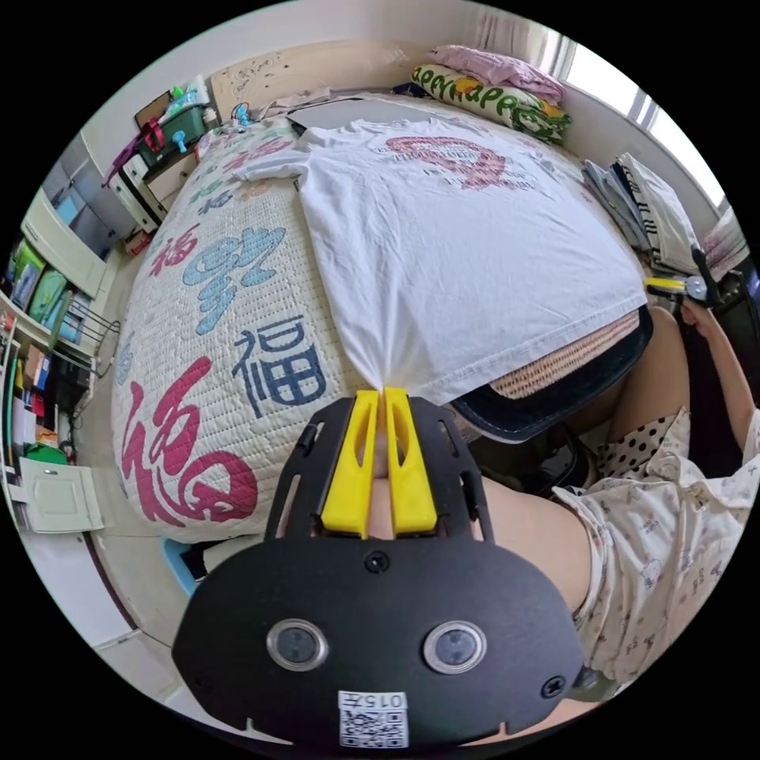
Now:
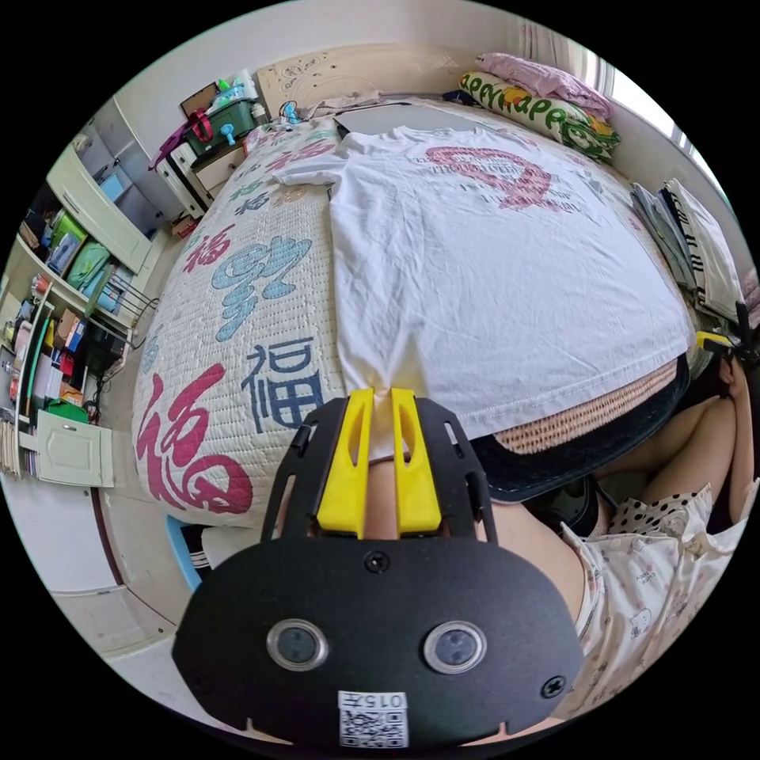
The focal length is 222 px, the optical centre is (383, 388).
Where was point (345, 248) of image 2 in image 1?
[323, 230]
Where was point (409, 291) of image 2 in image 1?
[393, 263]
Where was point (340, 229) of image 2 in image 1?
[314, 214]
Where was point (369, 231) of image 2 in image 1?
[344, 214]
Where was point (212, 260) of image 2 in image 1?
[180, 259]
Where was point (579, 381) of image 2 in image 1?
[555, 328]
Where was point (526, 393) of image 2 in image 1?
[512, 341]
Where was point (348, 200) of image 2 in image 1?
[317, 189]
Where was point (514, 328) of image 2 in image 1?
[491, 288]
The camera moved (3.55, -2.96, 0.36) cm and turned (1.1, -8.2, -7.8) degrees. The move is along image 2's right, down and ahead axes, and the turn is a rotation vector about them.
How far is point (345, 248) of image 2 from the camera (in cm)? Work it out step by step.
Match in image 1: (323, 230)
Lens distortion: too large to triangulate
Depth by eye ≈ 26.6 cm
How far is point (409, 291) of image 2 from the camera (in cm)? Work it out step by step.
Match in image 1: (393, 263)
Lens distortion: too large to triangulate
Depth by eye ≈ 23.2 cm
